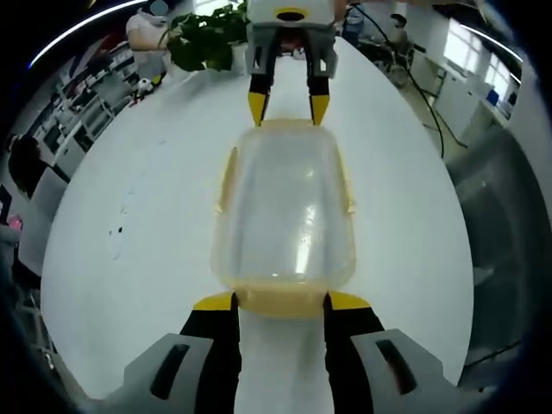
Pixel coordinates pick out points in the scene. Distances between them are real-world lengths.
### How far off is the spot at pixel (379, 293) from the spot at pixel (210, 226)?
approx. 21.9 centimetres

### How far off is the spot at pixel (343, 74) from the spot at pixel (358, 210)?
approx. 49.3 centimetres

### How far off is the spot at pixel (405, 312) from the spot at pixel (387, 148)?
approx. 25.9 centimetres

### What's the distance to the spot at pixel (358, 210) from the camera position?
approx. 21.8 centimetres

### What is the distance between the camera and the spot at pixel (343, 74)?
approx. 44.3 centimetres

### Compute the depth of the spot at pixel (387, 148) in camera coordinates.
approx. 27.0 centimetres

